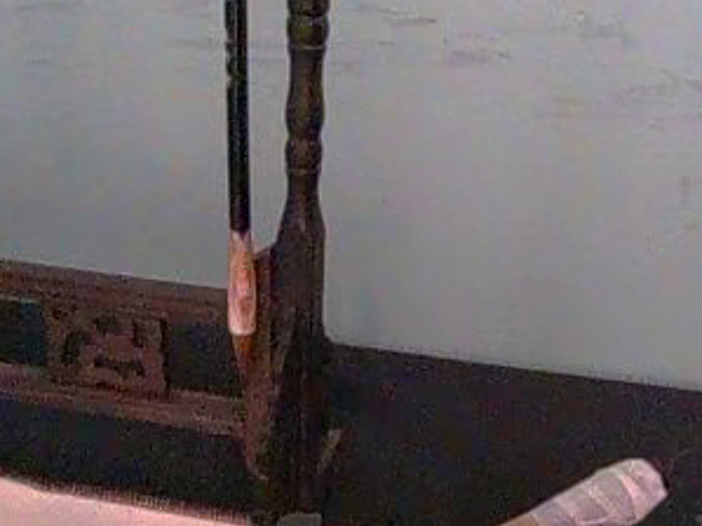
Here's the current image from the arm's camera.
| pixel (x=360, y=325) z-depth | 52.0 cm |
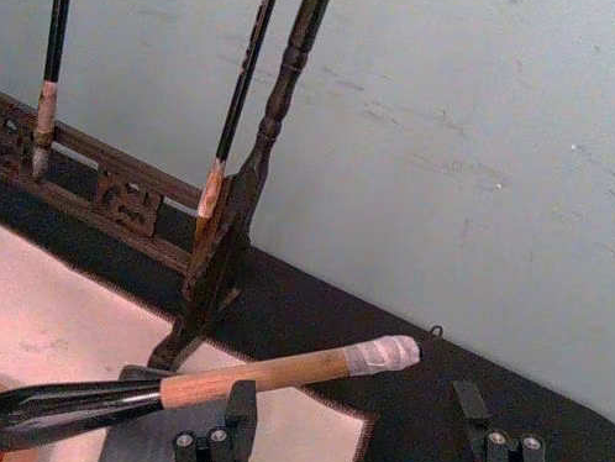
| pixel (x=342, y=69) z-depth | 41.5 cm |
